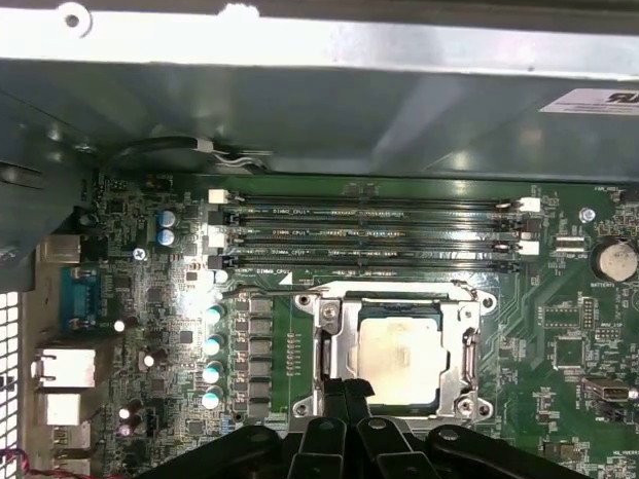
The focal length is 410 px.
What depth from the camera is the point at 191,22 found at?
56mm

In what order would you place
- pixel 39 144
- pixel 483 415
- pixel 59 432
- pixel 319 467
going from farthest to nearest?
pixel 483 415
pixel 59 432
pixel 39 144
pixel 319 467

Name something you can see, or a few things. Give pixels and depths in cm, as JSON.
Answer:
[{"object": "cpu cover", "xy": [336, 344], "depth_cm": 20.1}, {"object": "chip", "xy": [400, 349], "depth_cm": 20.0}]

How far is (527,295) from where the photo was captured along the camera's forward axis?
0.692 feet

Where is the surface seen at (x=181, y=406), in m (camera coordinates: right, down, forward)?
(-0.070, 0.084, 0.204)

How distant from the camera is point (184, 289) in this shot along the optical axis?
20.4 centimetres

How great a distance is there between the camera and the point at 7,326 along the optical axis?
0.524 ft

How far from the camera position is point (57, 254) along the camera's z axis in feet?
0.582

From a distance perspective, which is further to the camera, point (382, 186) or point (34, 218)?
point (382, 186)

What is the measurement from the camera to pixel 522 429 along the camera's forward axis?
21.1 centimetres

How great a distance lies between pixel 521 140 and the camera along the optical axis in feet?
0.441

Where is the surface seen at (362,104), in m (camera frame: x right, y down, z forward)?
(0.011, -0.035, 0.107)

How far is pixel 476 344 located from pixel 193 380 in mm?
143

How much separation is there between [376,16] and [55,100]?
0.305ft

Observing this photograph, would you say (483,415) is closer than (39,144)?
No

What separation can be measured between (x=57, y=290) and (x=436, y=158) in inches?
7.05

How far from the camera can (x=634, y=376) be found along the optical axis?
0.214 metres

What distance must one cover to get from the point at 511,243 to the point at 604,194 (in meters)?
0.061
